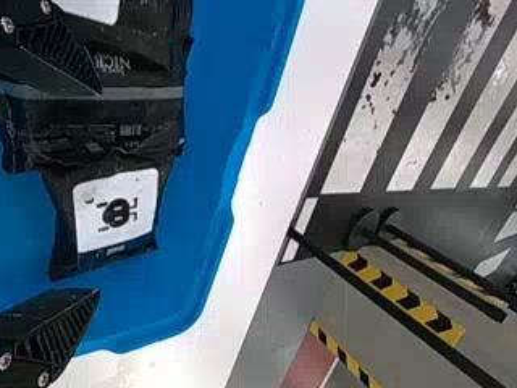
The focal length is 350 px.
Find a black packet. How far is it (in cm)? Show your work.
Location: (100, 141)
Edges: (3, 161), (181, 117)
Size in the image = sqrt((181 - 3)^2 + (161 - 117)^2) = 183 px
Physical size: about 11.8 cm
Distance = focal length * physical size / size in the image = 350 * 11.8 / 183 = 22.6 cm
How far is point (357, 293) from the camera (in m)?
2.35
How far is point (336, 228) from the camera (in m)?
2.21
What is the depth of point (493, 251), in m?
5.77
